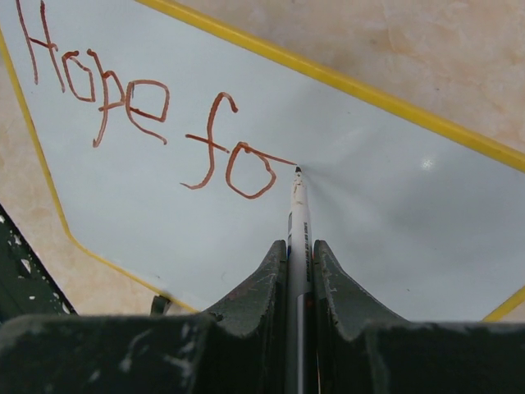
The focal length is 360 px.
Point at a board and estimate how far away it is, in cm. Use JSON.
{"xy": [178, 111], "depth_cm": 19.8}
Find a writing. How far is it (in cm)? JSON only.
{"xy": [152, 86], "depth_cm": 19.4}
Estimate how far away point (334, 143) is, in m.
0.176
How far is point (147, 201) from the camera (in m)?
0.265
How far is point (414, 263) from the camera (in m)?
0.204
